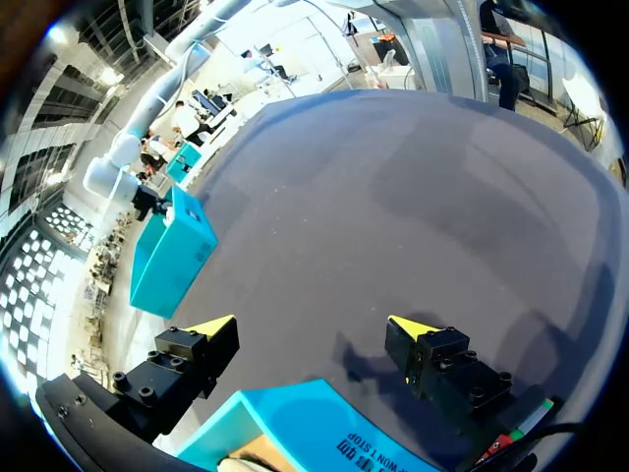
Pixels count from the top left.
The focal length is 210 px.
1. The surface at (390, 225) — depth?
Around 28.6 cm.
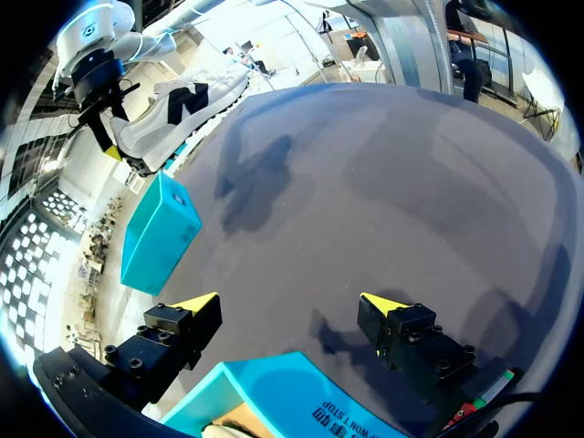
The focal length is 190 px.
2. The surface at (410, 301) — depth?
Around 19.1 cm.
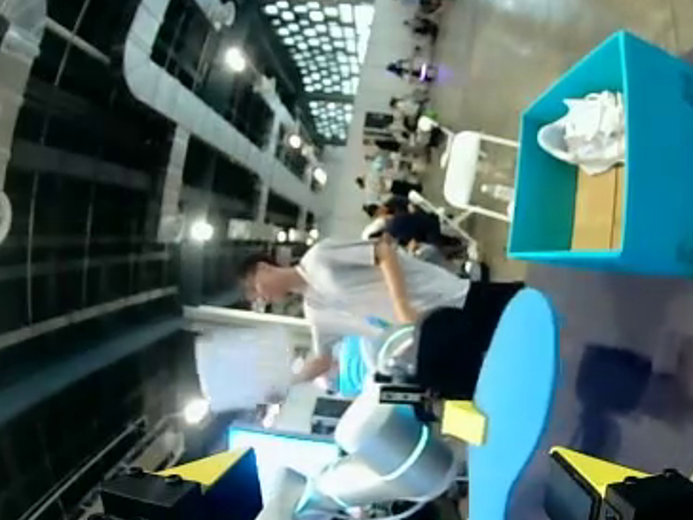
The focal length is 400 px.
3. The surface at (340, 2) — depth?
Around 621.6 cm.
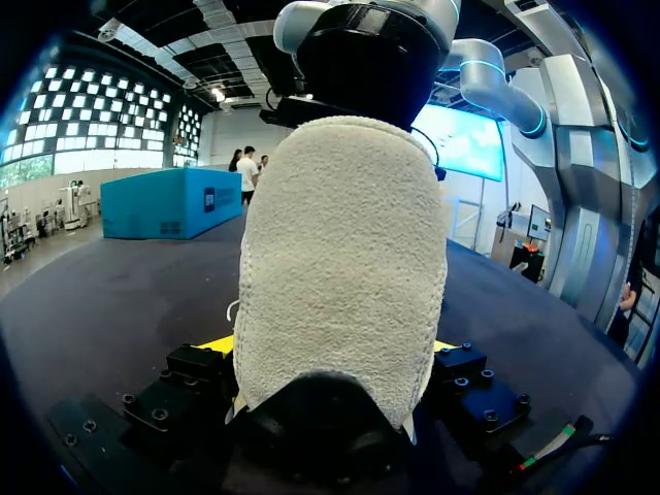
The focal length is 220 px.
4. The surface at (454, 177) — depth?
Around 294.0 cm.
